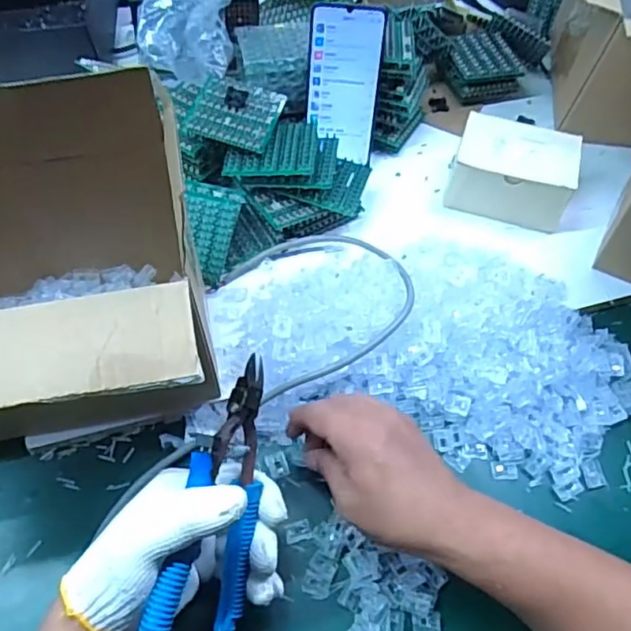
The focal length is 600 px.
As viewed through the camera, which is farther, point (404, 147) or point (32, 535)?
point (404, 147)

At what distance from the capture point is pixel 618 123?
2.298 feet

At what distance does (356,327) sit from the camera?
523 mm

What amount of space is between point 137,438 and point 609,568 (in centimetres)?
36.1

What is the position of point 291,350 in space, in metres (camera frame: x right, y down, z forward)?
(-0.021, 0.030, 0.513)

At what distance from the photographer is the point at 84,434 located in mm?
499

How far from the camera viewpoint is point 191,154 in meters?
0.592

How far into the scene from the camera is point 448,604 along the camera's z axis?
1.459 ft

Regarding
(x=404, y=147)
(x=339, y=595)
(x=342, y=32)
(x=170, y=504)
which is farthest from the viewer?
(x=404, y=147)

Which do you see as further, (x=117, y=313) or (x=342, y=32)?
(x=342, y=32)

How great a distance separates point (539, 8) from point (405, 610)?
78.0cm

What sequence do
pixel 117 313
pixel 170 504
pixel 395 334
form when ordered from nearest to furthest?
pixel 117 313 < pixel 170 504 < pixel 395 334

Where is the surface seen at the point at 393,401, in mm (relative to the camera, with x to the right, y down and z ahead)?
(68, 75, 524)

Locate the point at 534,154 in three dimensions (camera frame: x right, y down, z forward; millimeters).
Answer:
(223, -163, 621)

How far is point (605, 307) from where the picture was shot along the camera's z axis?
605 mm

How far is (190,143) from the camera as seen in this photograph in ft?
1.931

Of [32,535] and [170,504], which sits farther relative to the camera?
[32,535]

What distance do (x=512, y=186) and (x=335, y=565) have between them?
399mm

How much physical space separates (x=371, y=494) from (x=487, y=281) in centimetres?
24.5

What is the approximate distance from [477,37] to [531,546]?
0.635m

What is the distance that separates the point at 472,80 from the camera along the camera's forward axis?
2.426 ft

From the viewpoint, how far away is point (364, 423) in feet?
1.351

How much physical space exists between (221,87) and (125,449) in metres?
0.366
